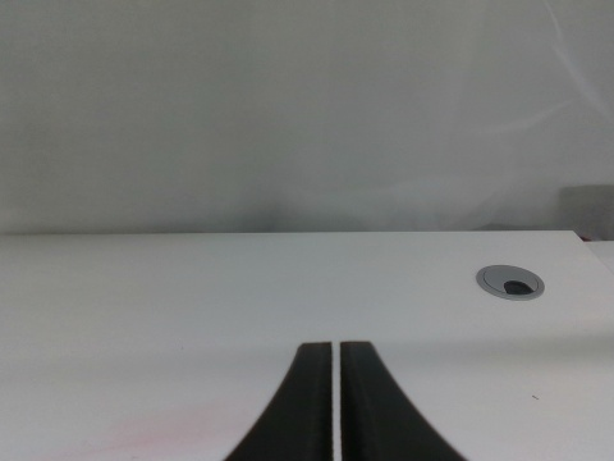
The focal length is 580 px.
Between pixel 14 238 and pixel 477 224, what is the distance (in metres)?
0.487

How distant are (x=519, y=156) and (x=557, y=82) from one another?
8.3 cm

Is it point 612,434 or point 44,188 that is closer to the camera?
point 612,434

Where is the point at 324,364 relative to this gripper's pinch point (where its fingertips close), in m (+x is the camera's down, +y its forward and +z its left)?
(-0.007, -0.015, 0.006)

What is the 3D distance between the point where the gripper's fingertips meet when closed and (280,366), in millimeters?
297

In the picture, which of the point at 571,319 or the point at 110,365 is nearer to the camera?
the point at 110,365

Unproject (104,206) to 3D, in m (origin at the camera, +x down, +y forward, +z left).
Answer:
(-0.024, 0.582, 0.202)

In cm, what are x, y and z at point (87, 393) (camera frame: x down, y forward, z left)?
(10.6, 38.2, 14.3)

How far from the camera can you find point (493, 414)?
368 millimetres

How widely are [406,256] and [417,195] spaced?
98 millimetres

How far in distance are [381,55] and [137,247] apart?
0.298 metres

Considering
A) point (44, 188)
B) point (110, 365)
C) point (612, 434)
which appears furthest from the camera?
point (44, 188)

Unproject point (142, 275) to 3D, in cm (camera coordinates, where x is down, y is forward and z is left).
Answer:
(4.0, 52.0, 14.6)

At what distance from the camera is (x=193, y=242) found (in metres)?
0.574

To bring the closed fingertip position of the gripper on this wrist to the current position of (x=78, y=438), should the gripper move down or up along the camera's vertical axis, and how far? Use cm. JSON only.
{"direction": "down", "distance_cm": 9.1}

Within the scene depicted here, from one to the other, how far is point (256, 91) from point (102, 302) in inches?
9.24

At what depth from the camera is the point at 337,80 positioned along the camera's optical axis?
55.2 cm

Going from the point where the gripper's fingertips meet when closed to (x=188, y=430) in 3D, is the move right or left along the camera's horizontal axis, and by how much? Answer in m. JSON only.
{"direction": "left", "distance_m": 0.080}

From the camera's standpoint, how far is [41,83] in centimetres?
52.1

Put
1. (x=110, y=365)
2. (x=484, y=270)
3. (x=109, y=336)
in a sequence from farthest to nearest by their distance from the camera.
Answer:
(x=484, y=270)
(x=109, y=336)
(x=110, y=365)

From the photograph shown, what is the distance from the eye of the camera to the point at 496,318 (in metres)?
0.463

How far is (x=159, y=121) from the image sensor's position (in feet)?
1.797

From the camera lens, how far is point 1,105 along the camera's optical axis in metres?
0.530

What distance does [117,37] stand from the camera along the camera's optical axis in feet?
1.671

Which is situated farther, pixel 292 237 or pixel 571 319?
pixel 292 237

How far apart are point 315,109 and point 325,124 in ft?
0.063

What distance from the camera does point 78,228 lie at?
1.943ft
